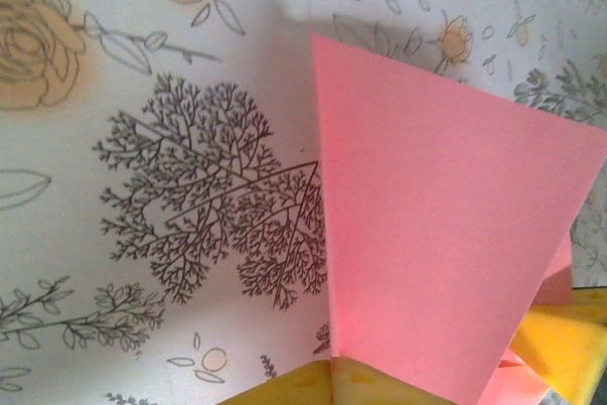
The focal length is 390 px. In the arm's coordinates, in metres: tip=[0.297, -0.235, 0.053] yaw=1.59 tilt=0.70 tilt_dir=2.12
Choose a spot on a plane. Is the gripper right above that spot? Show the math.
Plane: pixel (443, 255)
Spot straight below the gripper: (263, 334)
Offset right in the image ≈ 0.049 m
Offset up in the image ≈ 0.023 m
Image right, in the arm's axes = (cos(yaw), sin(yaw)) = (cos(1.59), sin(1.59)) = (-0.019, 1.000)
Image up, in the arm's axes = (-sin(yaw), cos(yaw)) = (-1.000, -0.019)
Move = offset right × image right + offset up × image up = 0.049 × (-0.019, 1.000) + 0.023 × (-1.000, -0.019) = (-0.024, 0.049) m
Target = tip + move = (0.297, -0.235) + (-0.024, 0.049) = (0.273, -0.186) m
Distance to move = √((-0.024)² + 0.049²) = 0.055 m
Lined up (within 0.02 m)? 0.055 ≥ 0.02, so no
